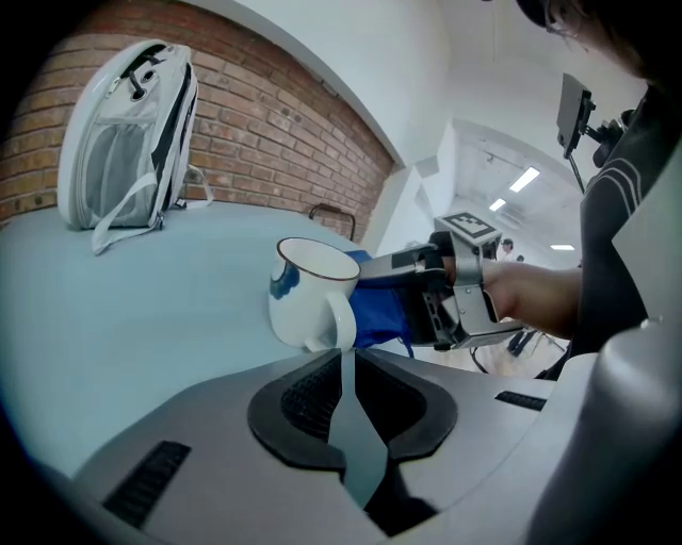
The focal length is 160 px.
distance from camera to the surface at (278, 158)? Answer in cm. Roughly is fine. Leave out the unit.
61
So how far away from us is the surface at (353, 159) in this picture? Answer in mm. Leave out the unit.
960
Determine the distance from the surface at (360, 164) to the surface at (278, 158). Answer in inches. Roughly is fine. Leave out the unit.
25
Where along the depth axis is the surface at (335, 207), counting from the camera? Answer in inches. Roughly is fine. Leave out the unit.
42
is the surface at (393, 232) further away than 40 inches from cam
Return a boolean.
True
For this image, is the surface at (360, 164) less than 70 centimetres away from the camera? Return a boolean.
False
